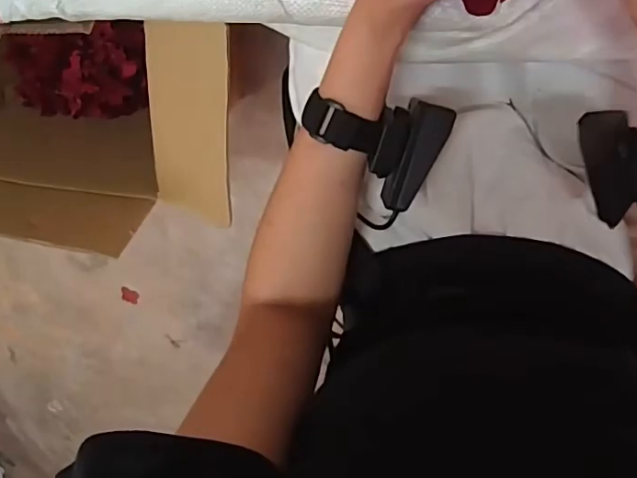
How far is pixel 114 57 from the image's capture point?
0.871m

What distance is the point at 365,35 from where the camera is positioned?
312 millimetres

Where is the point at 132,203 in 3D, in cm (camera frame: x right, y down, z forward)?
(-25.2, -4.1, 73.5)

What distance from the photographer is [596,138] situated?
1.018 feet

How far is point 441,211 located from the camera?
39.7 centimetres

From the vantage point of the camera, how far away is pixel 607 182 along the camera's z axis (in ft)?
1.036

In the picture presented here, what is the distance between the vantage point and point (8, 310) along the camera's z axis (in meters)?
1.479

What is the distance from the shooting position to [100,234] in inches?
26.94

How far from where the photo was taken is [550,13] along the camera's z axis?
0.315 m

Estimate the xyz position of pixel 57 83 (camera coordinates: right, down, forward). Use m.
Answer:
(-0.479, -0.257, 0.917)

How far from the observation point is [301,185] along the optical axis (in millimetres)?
350

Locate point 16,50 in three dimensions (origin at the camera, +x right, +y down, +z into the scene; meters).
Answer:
(-0.643, -0.355, 1.006)
